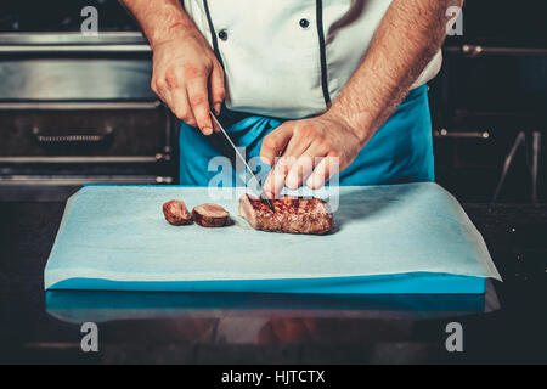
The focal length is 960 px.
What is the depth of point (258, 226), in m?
1.270
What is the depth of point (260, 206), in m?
1.287
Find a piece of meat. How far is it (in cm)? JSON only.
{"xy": [288, 214], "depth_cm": 126.6}
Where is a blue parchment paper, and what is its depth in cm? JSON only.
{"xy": [253, 253], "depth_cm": 118.8}
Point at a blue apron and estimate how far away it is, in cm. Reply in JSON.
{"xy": [370, 165], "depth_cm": 155.7}
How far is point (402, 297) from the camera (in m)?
1.127
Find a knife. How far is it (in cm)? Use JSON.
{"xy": [241, 158], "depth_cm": 141.3}
